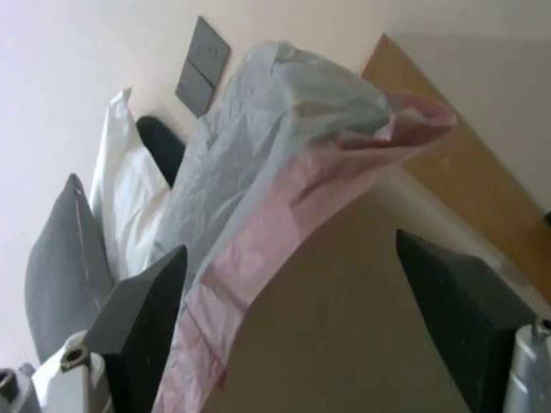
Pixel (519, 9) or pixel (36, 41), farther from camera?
Pixel (36, 41)
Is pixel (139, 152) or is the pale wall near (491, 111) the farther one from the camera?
Pixel (139, 152)
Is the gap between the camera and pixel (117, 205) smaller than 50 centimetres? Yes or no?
No
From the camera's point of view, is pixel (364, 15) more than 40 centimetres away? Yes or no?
Yes
